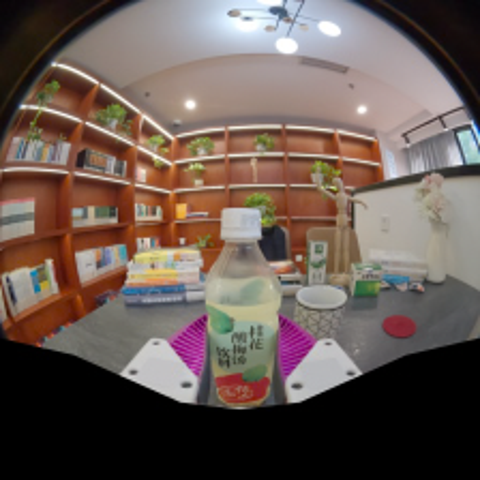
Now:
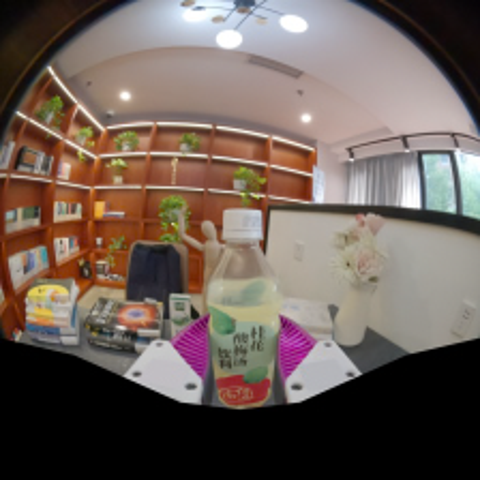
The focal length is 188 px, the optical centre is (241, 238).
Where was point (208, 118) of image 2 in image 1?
[276, 119]
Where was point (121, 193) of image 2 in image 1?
[203, 195]
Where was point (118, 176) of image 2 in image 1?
[199, 179]
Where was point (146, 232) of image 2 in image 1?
hidden
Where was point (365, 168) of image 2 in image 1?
[420, 152]
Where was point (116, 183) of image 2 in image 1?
[197, 185]
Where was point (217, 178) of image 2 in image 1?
[296, 174]
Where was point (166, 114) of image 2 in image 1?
[234, 119]
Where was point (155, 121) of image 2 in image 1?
[226, 126]
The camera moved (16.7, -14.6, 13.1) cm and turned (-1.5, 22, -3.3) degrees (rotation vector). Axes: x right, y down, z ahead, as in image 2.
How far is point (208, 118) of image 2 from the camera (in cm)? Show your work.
Same point in image 1: (276, 119)
Lens distortion: too large to triangulate
Estimated depth ≈ 211.2 cm
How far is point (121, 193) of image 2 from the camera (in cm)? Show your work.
Same point in image 1: (203, 195)
Lens distortion: too large to triangulate
Estimated depth ≈ 212.5 cm
